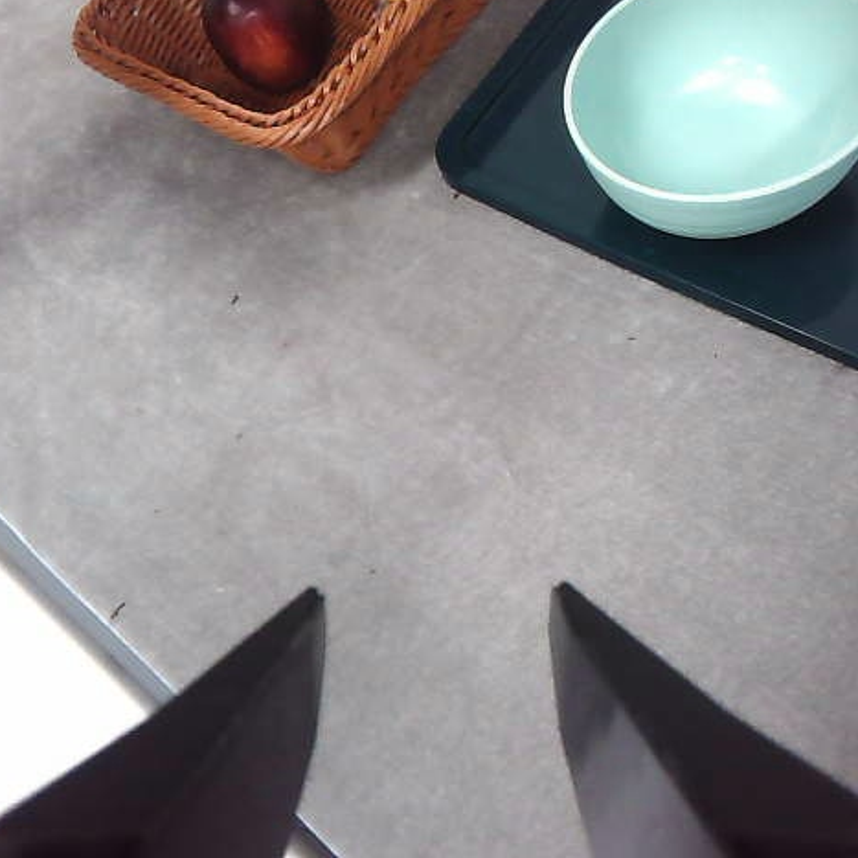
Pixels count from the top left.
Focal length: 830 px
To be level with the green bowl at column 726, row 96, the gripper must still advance 291 mm.
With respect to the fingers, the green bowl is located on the right.
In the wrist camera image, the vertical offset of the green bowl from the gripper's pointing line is 70 mm up.
